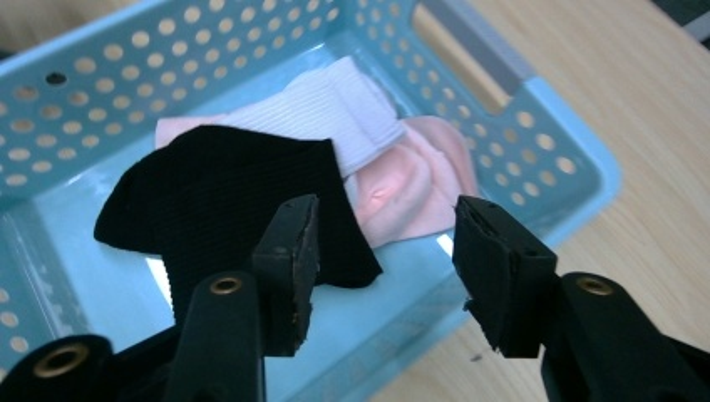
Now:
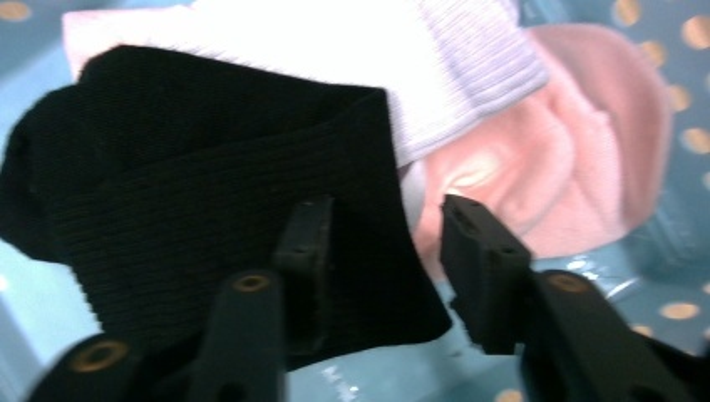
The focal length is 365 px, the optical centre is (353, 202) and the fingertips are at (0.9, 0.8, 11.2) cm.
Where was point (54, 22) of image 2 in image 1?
[154, 122]
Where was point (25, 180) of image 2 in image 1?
[125, 201]
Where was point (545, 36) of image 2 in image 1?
[410, 122]
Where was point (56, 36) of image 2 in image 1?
[149, 131]
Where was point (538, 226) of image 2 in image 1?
[422, 213]
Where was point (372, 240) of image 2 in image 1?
[330, 212]
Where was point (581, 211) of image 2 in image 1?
[443, 202]
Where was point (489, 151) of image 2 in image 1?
[391, 176]
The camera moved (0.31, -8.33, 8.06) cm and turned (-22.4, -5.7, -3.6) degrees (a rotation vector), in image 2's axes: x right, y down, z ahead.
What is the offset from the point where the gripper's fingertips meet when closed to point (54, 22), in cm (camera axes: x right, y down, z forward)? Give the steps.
Same point in image 1: (154, 122)
Lens distortion: small
With the camera's turn undone = (154, 122) rotated by (22.4, 5.7, 3.6) degrees = (178, -56)
Shift in x = 178 − 54 = 124 px
Pixels from centre = 178 − 353 = -175 px
Depth = (focal length × move right − pixels from centre × move ahead) / shift = (365 × 0.31 − (-175) × 8.06) / 124 = (113.15 − (-1410.5)) / 124 = 1523.65 / 124 = 12.3 cm
Right of the camera = (x − centre x) × depth / focal length = (54 − 353) × 12.3 / 365 = -10.1 cm
Down from the camera = (y − centre y) × depth / focal length = (22 − 202) × 12.3 / 365 = -6.1 cm
From the fingertips = (right, down, depth) − fingertips = (-10.1, -6.1, 12.3) − (0.9, 0.8, 11.2) = (-11.0, -6.9, 1.1) cm
Is that point where the fingertips would close? no
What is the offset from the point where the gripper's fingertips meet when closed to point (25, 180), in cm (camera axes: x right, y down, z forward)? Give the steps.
Same point in image 1: (125, 201)
Lens distortion: small
With the camera's turn undone = (125, 201) rotated by (22.4, 5.7, 3.6) degrees = (161, 41)
Shift in y = 41 − 180 = -139 px
Pixels from centre = 41 − 202 = -161 px
Depth = (focal length × move down − pixels from centre × move ahead) / shift = (365 × (-8.33) − (-161) × 8.06) / (-139) = (-3040.45 − (-1297.66)) / (-139) = -1742.79 / (-139) = 12.5 cm
Right of the camera ≈ -11.4 cm
Down from the camera ≈ -0.8 cm
From the fingertips = (right, down, depth) − fingertips = (-11.4, -0.8, 12.5) − (0.9, 0.8, 11.2) = (-12.3, -1.6, 1.3) cm
Is that point where the fingertips would close? no
